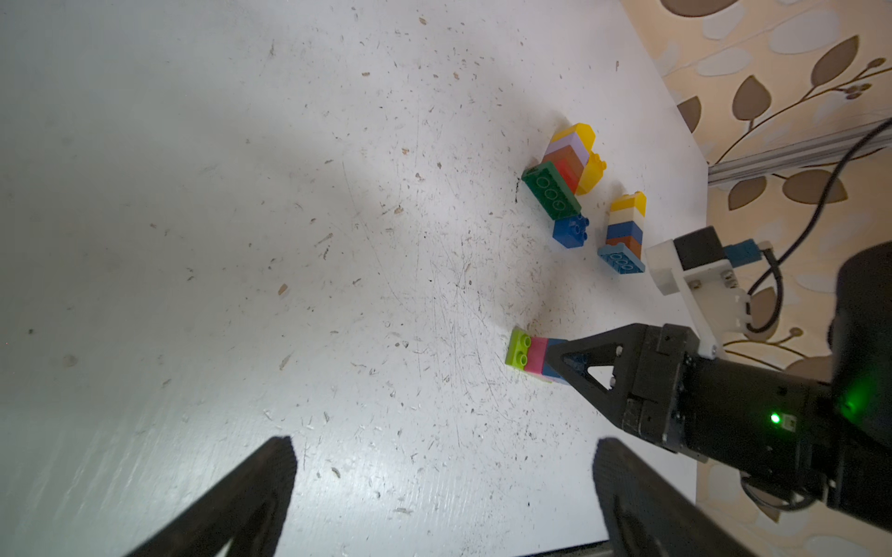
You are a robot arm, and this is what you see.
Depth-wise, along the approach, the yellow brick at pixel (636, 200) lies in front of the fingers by 0.34 m.
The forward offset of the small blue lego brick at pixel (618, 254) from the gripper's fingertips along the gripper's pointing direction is 0.30 m.
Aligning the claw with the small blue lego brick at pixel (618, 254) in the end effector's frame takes 0.22 m right and 0.06 m down.
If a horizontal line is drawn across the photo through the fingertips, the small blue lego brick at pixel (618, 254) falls above it.
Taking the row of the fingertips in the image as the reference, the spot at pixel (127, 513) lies below it.
